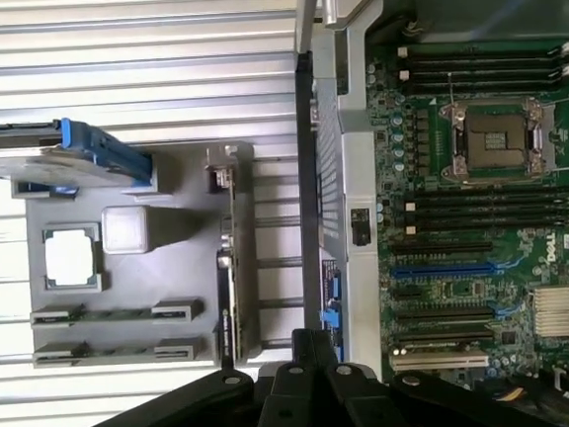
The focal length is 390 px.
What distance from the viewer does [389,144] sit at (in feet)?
1.168

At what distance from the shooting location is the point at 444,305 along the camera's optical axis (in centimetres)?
35.6

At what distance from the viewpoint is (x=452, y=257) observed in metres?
0.356

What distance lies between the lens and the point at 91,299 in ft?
1.202

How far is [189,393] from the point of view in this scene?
3.63 inches

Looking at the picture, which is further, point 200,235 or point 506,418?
point 200,235

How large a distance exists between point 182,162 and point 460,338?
30.5cm

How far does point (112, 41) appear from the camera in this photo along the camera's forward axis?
0.379 m

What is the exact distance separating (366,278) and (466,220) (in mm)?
195

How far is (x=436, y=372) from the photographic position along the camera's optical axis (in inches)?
13.94

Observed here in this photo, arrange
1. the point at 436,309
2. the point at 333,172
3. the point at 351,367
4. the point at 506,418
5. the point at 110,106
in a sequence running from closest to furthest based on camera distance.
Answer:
the point at 506,418, the point at 351,367, the point at 333,172, the point at 436,309, the point at 110,106

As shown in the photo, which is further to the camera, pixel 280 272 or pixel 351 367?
pixel 280 272

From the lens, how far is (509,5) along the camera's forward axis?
11.81 inches

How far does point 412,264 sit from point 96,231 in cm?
29.3

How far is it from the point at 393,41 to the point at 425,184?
0.131 metres

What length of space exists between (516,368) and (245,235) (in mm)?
282

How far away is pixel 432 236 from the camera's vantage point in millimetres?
356

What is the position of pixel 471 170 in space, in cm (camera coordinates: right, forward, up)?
(17.1, 35.5, 3.9)

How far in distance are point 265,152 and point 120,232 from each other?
0.180m

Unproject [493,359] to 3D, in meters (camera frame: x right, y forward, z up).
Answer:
(0.193, 0.353, -0.134)

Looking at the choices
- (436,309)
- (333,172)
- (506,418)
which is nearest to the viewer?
(506,418)

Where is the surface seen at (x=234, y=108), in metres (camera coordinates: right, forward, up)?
(-0.048, 0.376, 0.101)

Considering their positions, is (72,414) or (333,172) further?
(72,414)
